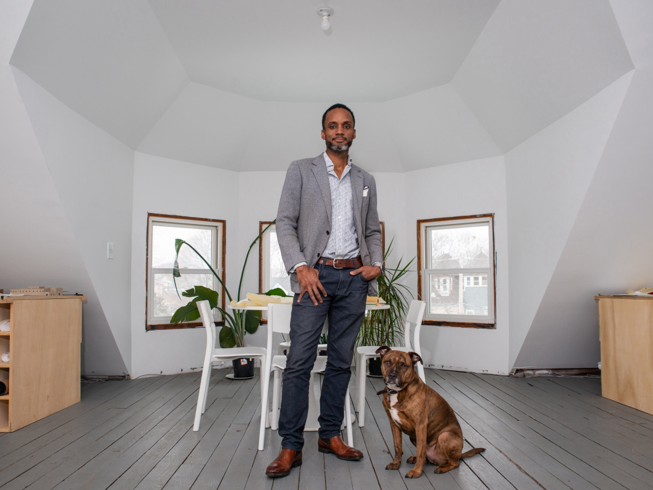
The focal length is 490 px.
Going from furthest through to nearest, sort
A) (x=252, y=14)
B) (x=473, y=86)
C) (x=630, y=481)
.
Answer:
(x=473, y=86) > (x=252, y=14) > (x=630, y=481)

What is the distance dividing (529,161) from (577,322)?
1.45 m

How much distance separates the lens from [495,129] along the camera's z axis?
4.41m

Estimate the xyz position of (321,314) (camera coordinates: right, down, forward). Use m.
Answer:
(-0.02, 0.31, 2.22)

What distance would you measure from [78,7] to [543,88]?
9.97 feet

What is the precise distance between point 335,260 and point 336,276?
72 millimetres

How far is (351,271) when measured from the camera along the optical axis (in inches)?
88.2

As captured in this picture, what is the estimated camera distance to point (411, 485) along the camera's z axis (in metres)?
2.07

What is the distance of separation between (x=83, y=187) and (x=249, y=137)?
1.86 meters

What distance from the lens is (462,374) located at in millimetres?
4662

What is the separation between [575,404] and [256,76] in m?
3.61

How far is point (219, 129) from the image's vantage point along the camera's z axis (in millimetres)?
4809

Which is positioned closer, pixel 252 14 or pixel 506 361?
pixel 252 14

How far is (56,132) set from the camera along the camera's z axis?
10.6 ft

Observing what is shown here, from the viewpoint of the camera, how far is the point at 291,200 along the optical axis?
227cm

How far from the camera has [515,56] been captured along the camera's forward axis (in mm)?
3434

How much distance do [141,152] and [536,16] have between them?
3.42m

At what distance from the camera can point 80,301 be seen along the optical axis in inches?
141

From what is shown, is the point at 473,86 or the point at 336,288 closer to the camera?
the point at 336,288

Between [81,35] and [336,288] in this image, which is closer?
[336,288]

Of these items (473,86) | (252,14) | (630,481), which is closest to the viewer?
(630,481)

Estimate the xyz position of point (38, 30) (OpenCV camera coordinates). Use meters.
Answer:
(-1.58, -1.17, 2.67)

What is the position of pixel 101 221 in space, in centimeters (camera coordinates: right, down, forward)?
(-180, -19, 390)
